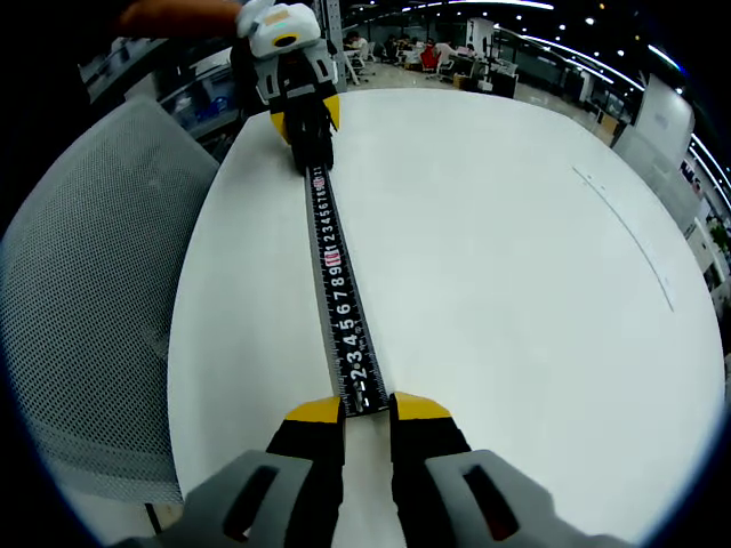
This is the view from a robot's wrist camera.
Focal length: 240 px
### Let me know the depth of the blade at pixel [344, 314]. Report lengths in millimetres. A rough figure will do. Leave out the unit.
142

### Which is more close to camera, the point at [347, 413] or the point at [275, 280]?
point at [347, 413]

### distance camera the point at [166, 238]
Report lengths in millimetres. A rough figure will do. Leave out the unit.
206

### camera to the point at [331, 332] distance pls
Report lengths in millimetres. A rough figure will do. Leave out the unit.
135

### What's the distance to the point at [274, 248] from the camera position (millimetres)? A rough figure will do. Leave out the unit.
190

